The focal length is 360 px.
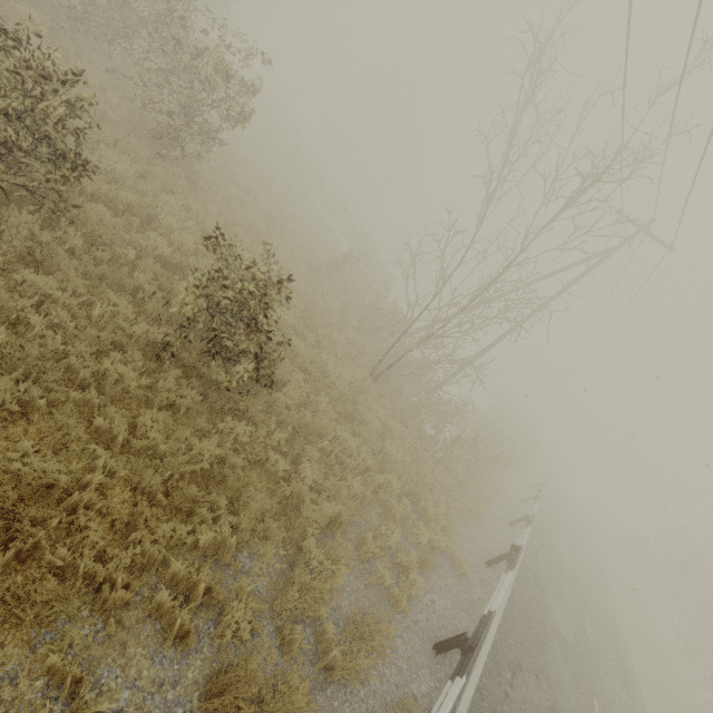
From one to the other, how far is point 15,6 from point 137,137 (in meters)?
3.69

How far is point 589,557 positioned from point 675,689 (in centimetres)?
692

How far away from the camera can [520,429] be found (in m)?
31.5

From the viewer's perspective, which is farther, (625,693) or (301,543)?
(625,693)

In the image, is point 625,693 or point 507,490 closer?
point 625,693

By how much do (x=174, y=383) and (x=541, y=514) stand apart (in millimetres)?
22429

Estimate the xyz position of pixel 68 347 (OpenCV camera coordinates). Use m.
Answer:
(-3.77, -0.12, 4.67)

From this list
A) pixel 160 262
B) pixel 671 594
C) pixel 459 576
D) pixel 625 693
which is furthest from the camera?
pixel 671 594

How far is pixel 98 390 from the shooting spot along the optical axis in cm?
502

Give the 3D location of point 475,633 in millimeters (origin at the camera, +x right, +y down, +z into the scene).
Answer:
(2434, 5679, 7312)

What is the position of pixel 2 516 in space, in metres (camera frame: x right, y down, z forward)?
(-3.31, 1.50, 3.33)

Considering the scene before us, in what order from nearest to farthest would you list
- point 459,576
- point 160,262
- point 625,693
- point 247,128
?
point 160,262, point 459,576, point 625,693, point 247,128

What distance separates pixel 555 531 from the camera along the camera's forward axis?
67.4 ft

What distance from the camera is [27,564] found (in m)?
3.45

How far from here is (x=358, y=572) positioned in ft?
21.6

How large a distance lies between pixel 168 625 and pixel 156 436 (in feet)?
7.16

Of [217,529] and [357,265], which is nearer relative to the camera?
[217,529]

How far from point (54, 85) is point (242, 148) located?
16005 millimetres

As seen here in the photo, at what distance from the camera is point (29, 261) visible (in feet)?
18.0

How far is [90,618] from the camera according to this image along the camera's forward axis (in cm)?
347

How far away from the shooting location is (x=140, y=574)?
406cm

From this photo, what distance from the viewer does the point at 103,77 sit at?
33.4ft
